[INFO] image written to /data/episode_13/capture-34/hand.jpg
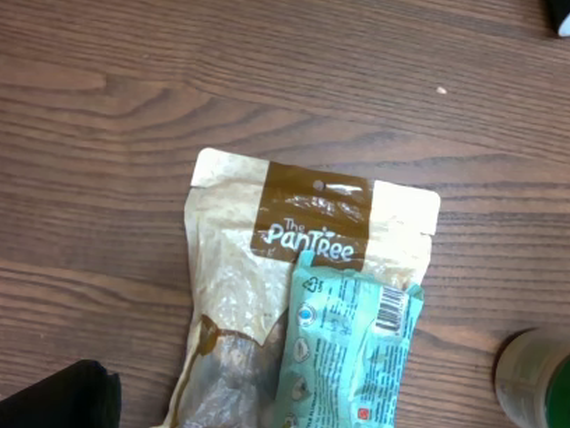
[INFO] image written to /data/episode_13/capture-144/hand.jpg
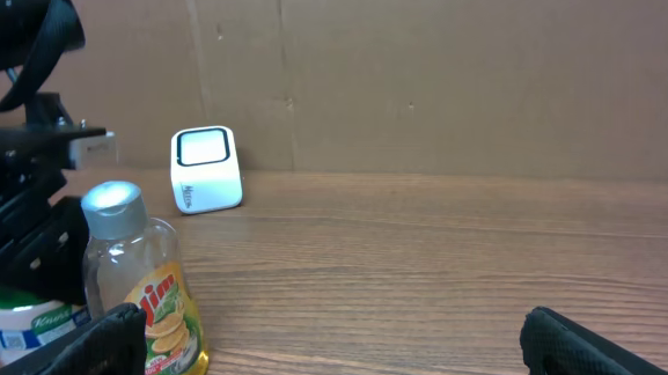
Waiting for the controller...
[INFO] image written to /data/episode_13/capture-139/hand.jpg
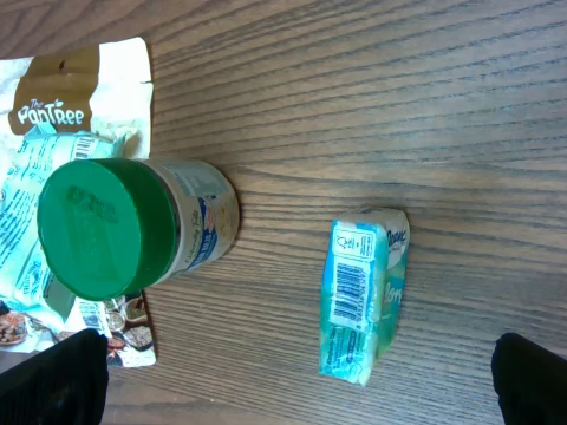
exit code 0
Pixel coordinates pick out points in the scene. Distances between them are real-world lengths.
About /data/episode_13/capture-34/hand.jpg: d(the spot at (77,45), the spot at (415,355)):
29.3 cm
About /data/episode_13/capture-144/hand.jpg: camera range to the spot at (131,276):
23.1 cm
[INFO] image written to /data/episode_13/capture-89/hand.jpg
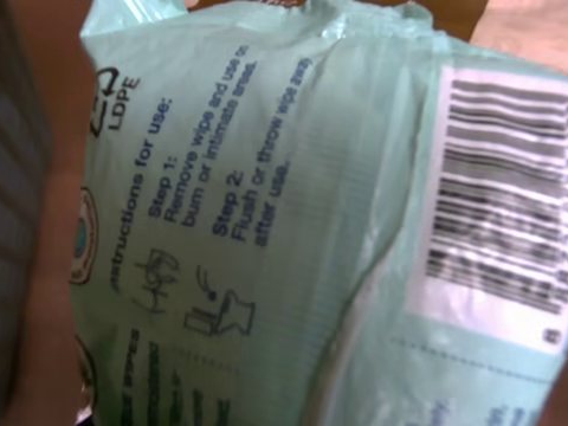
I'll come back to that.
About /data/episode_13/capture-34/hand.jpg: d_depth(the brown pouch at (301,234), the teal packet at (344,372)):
4.0 cm
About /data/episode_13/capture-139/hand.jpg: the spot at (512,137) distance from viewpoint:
17.5 cm
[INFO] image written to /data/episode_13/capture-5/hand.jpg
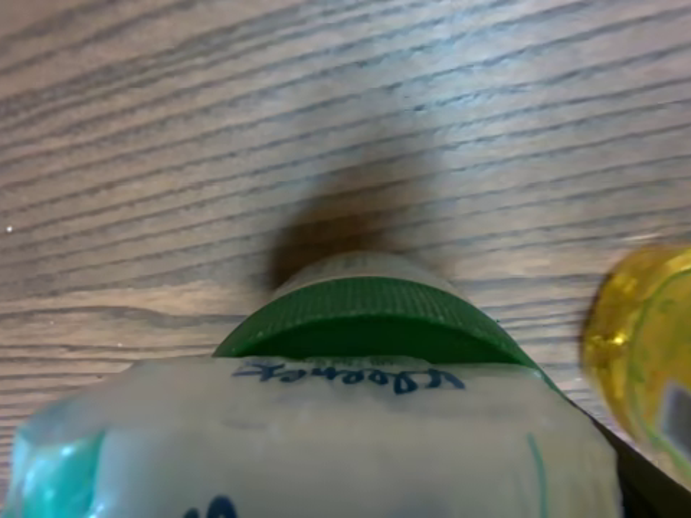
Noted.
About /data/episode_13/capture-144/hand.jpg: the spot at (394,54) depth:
55.2 cm
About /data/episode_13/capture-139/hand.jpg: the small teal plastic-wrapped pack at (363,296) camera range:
16.3 cm
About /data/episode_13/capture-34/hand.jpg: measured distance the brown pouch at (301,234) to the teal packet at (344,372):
8.4 cm
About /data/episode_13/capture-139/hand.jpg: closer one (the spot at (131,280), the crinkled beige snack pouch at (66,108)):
The spot at (131,280)
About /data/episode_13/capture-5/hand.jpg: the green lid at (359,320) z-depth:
7.3 cm
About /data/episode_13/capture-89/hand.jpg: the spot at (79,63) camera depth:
46.9 cm
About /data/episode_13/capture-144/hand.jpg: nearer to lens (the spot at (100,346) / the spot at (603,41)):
The spot at (100,346)
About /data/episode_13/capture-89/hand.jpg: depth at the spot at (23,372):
36.1 cm
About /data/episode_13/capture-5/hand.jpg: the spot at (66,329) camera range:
17.2 cm
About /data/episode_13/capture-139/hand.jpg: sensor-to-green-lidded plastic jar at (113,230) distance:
17.4 cm
